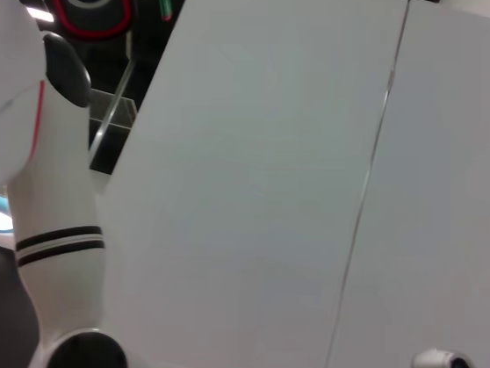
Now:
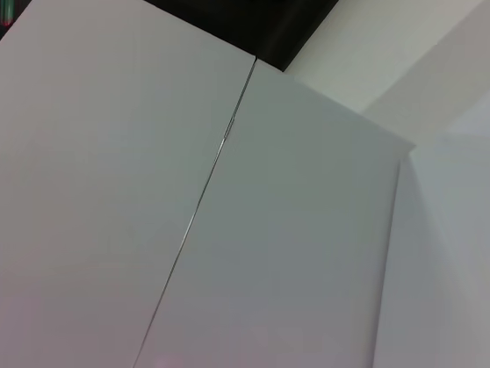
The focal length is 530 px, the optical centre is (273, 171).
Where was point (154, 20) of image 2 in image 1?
out of view
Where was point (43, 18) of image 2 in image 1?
[199, 11]
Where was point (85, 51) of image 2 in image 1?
[241, 33]
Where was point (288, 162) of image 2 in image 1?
[462, 101]
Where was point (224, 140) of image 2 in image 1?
[388, 91]
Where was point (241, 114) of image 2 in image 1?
[401, 60]
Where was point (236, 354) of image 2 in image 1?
[437, 306]
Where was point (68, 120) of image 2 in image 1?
[238, 103]
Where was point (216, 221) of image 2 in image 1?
[393, 176]
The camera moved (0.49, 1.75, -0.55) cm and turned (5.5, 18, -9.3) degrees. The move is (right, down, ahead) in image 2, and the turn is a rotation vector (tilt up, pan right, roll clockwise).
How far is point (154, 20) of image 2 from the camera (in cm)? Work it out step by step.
Match in image 1: out of view, so can't triangulate
Depth by eye ~ 98.9 cm
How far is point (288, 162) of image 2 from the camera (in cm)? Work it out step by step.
Match in image 1: (462, 101)
Lens distortion: small
Without the rotation = (462, 101) rotated by (-5.5, -18, 9.3) degrees = (292, 171)
Parallax in y = 171 - 162 = 9 px, too small to triangulate
Depth by eye ~ 100.3 cm
